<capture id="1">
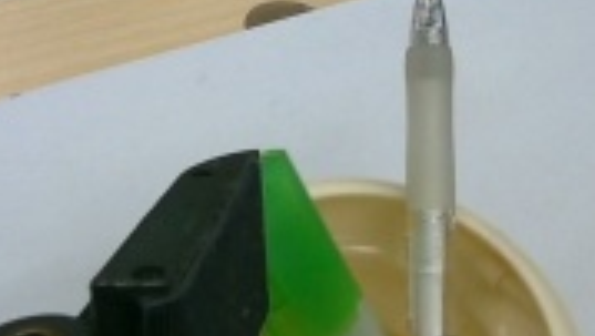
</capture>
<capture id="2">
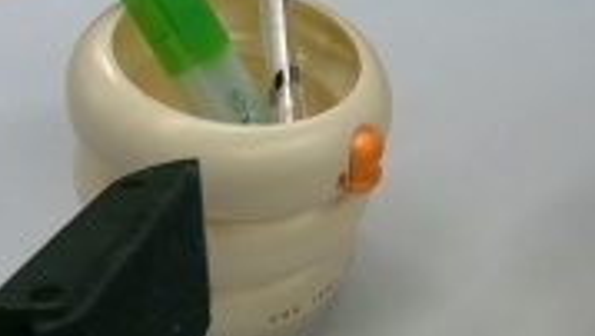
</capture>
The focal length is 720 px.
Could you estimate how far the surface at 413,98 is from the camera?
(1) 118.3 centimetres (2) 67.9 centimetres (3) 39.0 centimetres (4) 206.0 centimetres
3
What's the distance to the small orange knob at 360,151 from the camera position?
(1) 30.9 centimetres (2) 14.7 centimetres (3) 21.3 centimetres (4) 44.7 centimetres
3
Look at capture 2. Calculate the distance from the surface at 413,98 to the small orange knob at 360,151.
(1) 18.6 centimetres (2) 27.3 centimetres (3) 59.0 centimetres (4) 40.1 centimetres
1
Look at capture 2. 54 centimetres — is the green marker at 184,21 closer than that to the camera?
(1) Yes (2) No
1
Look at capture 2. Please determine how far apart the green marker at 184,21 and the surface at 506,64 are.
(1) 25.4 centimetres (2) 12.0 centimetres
1
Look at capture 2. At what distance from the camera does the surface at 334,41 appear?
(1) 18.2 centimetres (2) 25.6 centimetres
2
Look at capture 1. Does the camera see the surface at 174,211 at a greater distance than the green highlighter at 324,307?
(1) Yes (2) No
2
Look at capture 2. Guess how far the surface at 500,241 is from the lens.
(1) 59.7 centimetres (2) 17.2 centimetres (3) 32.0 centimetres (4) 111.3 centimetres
3
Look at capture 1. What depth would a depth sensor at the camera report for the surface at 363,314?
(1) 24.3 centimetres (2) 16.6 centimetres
2
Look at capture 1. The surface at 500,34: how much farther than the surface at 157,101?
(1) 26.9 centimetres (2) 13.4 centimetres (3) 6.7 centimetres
3
